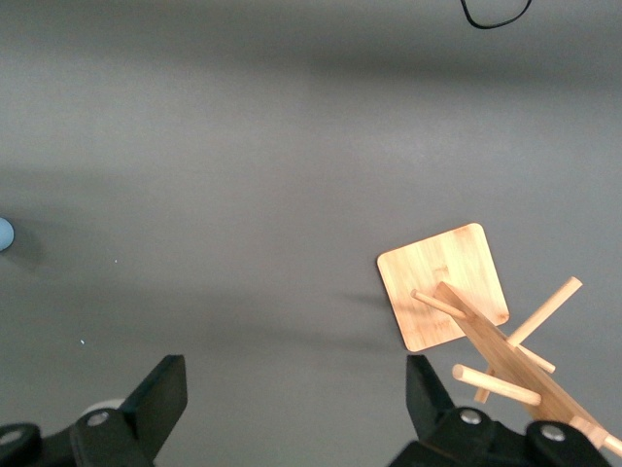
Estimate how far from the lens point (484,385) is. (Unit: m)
0.241 m
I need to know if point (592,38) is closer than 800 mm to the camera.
yes
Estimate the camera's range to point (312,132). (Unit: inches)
21.7 in
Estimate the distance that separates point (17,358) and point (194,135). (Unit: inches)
18.9 in
